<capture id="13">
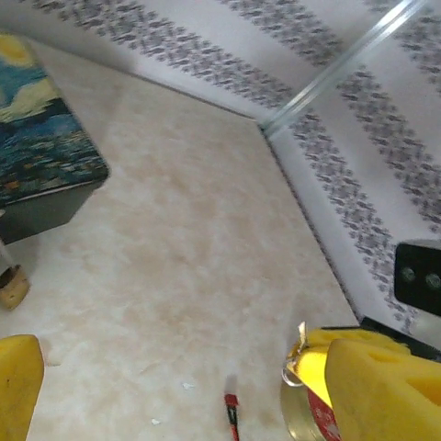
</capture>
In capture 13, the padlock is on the left.
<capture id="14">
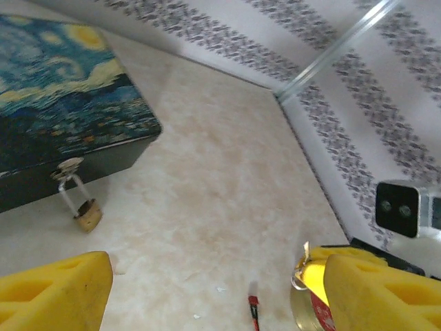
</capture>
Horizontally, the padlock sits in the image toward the left.
